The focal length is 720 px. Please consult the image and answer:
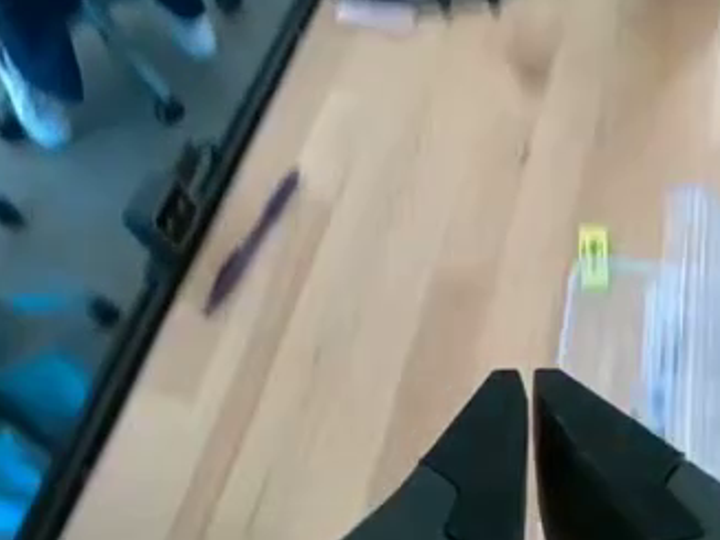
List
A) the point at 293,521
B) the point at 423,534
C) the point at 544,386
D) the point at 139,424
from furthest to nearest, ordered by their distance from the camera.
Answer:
1. the point at 139,424
2. the point at 293,521
3. the point at 544,386
4. the point at 423,534

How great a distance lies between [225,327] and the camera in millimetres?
551

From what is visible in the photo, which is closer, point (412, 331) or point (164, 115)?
point (412, 331)

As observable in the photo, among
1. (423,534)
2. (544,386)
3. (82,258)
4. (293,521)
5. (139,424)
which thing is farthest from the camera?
(82,258)

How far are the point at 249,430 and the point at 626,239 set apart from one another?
309 mm

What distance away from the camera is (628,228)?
529 millimetres

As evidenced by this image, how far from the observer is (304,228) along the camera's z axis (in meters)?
0.583

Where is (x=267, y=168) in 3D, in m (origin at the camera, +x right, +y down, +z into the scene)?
(-0.075, -0.085, 0.620)

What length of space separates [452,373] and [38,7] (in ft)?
4.368

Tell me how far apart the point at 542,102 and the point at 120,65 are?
1.602 metres

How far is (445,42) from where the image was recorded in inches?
25.90

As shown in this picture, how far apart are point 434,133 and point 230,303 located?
0.719 feet

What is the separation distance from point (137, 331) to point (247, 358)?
8.9 cm

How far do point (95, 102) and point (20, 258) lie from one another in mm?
457

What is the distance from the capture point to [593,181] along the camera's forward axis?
0.555m

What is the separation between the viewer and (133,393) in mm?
539

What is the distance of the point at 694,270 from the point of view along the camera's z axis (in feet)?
1.647

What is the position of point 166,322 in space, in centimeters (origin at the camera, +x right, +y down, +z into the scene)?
(-14.4, 4.0, 56.4)

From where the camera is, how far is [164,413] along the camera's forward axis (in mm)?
526

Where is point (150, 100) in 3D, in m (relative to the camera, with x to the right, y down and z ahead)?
(-0.511, -0.422, 1.871)

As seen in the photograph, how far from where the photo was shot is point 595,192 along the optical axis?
55.0 centimetres

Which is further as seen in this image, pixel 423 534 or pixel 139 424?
pixel 139 424

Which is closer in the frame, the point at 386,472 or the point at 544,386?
the point at 544,386
